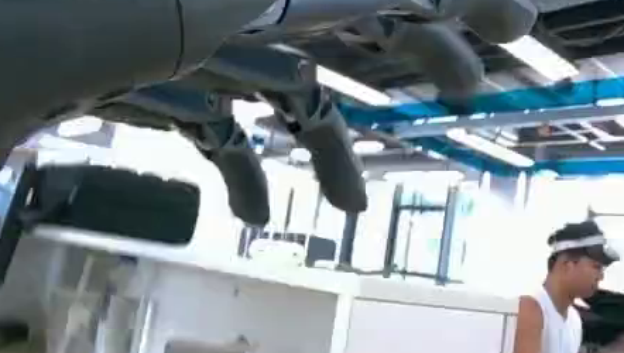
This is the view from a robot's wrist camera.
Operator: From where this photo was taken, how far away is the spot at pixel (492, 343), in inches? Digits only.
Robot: 18.6
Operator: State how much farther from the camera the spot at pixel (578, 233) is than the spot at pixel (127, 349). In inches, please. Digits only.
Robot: 29.1
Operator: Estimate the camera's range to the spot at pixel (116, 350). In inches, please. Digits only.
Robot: 41.3
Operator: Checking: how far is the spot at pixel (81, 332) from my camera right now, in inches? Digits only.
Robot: 45.2
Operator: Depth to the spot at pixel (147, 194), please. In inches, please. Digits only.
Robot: 39.7
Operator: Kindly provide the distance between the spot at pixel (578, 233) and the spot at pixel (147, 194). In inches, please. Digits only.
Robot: 53.1
